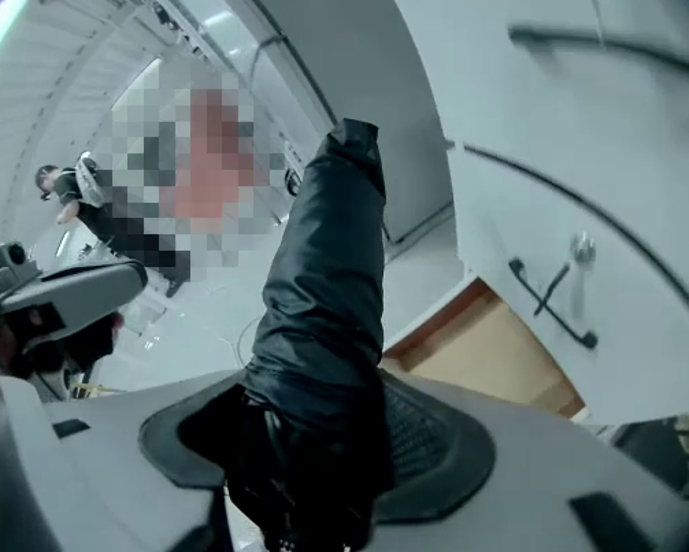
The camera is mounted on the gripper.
[request] Please report the distance between the lens and point (444, 343). No need to be exact.
[reply] The depth of point (444, 343) is 43 cm.
[request] Please report the distance between the lens and point (165, 328). No need to be exact.
[reply] The depth of point (165, 328) is 119 cm.
[request] Please report the distance between the lens and point (156, 360). No need to be exact.
[reply] The depth of point (156, 360) is 99 cm.
[request] Please report the distance between the lens and point (241, 178). No need to be exact.
[reply] The depth of point (241, 178) is 104 cm.
[request] Please report the distance between the lens and point (365, 85). No need to be exact.
[reply] The depth of point (365, 85) is 37 cm.
